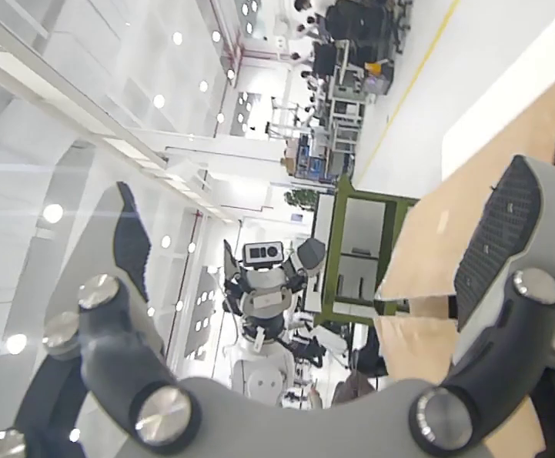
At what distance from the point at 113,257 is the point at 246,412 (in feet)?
0.172

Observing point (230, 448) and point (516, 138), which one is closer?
point (230, 448)

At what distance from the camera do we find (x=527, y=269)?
0.072 meters

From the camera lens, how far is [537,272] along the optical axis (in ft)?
0.233

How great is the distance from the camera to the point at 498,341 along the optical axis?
6.8 cm

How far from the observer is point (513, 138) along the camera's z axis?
0.670 ft

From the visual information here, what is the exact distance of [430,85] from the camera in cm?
293.3

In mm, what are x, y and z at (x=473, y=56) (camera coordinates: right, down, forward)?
(1254, -1111, 2123)

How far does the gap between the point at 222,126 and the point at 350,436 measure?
7592 millimetres

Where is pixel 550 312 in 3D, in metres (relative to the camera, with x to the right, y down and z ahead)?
(0.052, 0.017, 0.068)

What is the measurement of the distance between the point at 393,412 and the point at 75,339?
0.064 metres

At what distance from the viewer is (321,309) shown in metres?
1.982

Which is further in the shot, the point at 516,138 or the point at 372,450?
the point at 516,138

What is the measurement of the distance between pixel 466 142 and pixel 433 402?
2.271 ft

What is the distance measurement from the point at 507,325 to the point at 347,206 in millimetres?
1888

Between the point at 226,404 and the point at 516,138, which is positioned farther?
the point at 516,138

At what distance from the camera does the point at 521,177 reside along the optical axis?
85mm

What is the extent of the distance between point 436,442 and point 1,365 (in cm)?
607.0

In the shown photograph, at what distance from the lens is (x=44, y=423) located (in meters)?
0.076

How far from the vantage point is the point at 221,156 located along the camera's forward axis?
21.534 feet

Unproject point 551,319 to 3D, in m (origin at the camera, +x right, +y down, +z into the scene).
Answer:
(0.052, 0.018, 0.067)
